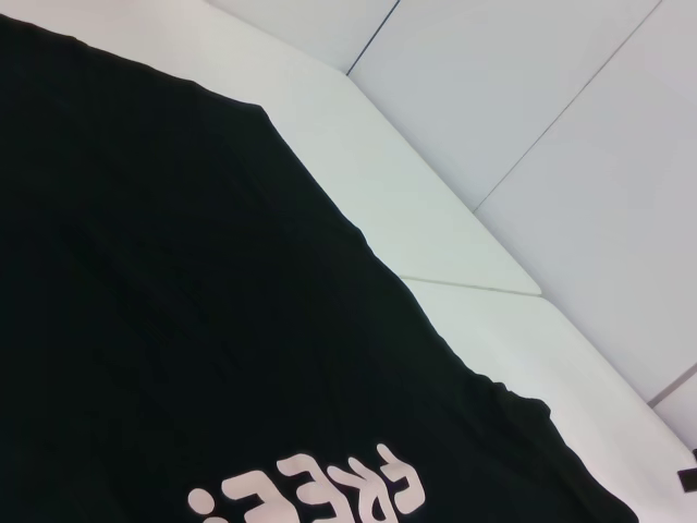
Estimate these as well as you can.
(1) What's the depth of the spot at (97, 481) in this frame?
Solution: 11.4 inches
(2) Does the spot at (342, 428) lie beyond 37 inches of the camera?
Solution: nope
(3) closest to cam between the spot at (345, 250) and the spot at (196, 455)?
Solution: the spot at (196, 455)
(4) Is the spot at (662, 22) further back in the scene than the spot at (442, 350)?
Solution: yep
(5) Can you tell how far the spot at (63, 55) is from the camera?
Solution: 22.3 inches
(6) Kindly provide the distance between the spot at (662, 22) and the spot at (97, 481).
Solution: 35.8 inches
